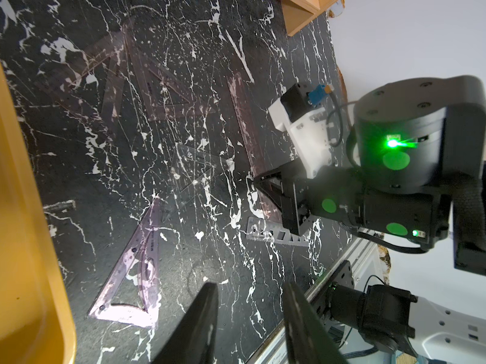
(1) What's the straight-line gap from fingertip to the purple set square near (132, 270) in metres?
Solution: 0.164 metres
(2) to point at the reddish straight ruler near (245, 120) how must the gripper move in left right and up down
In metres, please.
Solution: Left 0.010 metres, up 0.020 metres
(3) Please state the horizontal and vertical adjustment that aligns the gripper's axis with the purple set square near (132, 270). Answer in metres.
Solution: Left 0.119 metres, down 0.080 metres
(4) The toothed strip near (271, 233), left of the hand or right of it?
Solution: Right
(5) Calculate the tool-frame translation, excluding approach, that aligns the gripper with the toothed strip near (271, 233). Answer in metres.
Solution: Right 0.031 metres, down 0.137 metres
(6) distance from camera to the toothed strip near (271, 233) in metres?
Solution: 0.332 metres
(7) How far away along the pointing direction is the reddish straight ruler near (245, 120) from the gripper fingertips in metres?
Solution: 0.260 metres
